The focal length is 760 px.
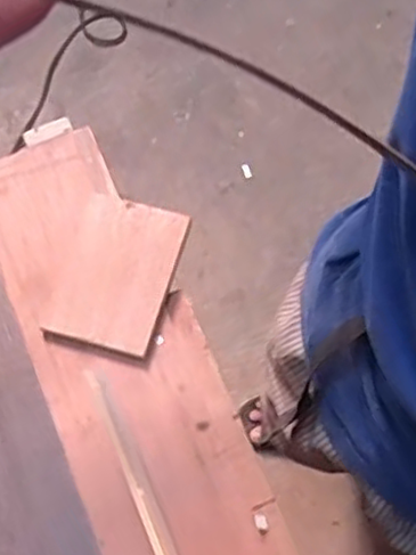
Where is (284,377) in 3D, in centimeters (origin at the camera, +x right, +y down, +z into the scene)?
(7.4, 9.7, 73.4)

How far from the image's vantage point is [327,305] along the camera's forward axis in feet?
1.935

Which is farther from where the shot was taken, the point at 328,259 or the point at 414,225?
the point at 328,259

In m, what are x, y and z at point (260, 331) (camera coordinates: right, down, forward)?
(0.106, 0.108, 1.527)

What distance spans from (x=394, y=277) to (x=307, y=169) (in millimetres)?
1290

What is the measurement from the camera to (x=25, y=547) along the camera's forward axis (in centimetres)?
56.5

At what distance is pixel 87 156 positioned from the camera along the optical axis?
27.56 inches

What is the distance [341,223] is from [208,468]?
23.1 centimetres

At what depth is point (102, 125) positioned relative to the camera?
1.726 metres

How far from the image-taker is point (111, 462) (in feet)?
1.935

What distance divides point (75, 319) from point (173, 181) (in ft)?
3.648

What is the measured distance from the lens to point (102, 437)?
0.595 m

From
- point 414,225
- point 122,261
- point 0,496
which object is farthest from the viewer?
point 122,261

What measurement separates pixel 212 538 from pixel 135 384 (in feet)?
0.439

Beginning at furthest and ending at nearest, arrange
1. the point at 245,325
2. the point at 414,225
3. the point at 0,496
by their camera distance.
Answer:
the point at 245,325, the point at 0,496, the point at 414,225

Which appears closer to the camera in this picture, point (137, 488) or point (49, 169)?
point (137, 488)

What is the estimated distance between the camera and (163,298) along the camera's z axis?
0.632 m

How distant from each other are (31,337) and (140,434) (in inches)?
5.12

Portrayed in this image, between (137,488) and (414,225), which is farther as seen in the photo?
(137,488)

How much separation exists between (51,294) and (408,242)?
33.0cm

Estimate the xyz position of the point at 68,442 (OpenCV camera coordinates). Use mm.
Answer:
(-109, 130, 598)

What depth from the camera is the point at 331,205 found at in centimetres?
166.6

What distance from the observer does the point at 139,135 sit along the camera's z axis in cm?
174.7
